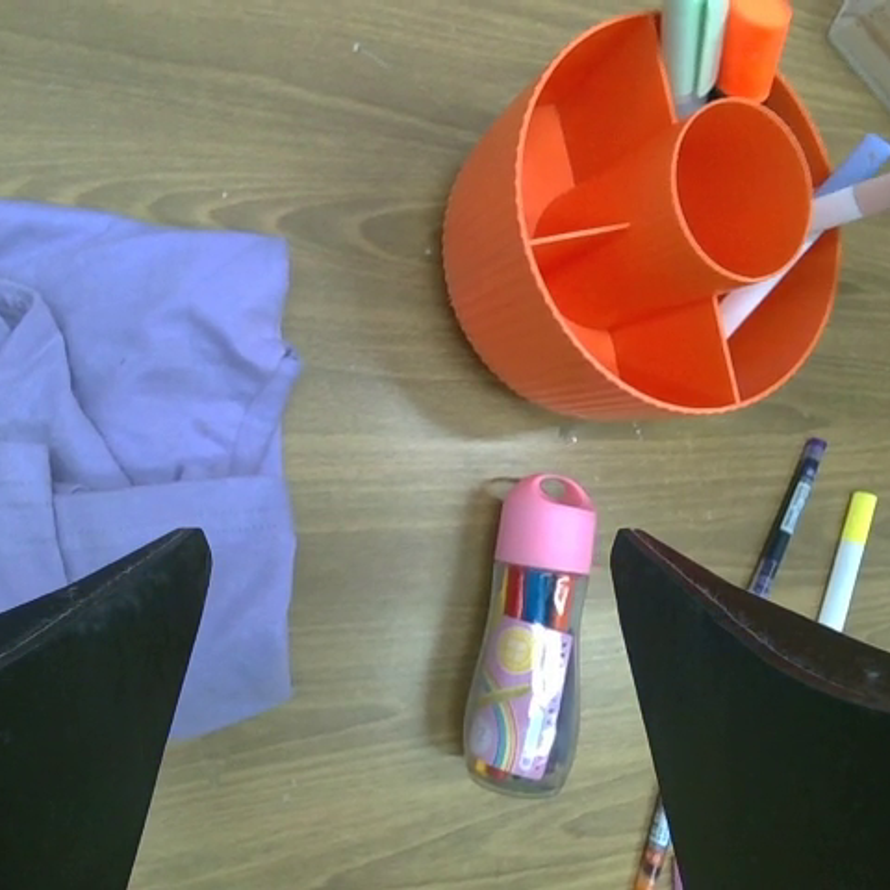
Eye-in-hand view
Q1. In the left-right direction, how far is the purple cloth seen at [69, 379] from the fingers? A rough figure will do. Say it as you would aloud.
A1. left by twelve centimetres

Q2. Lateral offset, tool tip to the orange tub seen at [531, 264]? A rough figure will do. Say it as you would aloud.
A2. right by four centimetres

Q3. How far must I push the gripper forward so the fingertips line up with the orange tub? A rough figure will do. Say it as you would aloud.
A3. twelve centimetres

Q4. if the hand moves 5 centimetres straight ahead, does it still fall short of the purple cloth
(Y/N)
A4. Y

